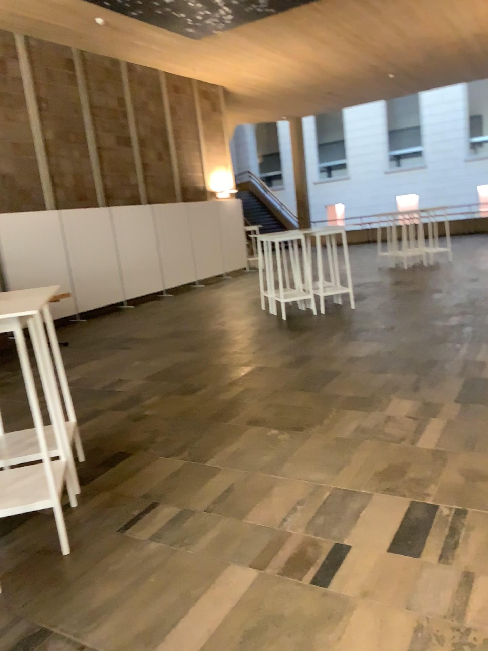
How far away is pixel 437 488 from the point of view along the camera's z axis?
2699mm

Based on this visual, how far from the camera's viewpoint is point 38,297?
281cm

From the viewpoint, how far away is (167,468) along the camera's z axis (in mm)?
3295

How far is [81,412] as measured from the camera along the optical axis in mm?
4387

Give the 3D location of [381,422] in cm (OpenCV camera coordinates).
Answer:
(92, 69, 357)

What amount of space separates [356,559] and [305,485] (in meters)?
0.68

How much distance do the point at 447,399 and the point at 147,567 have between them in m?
2.41

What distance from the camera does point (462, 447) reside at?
3082 millimetres

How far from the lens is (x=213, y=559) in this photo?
2.37 m

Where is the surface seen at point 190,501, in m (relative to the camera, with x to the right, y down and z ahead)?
(-0.28, 0.97, 2.88)

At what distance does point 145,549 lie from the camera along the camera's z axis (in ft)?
8.20

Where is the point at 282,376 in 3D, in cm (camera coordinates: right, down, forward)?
(35, 52, 480)

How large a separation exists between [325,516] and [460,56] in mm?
2732

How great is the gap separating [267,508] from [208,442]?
96 centimetres

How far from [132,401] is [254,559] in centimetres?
243

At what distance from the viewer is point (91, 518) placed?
2809 mm

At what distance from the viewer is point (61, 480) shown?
291 cm

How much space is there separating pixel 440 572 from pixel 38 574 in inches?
67.4
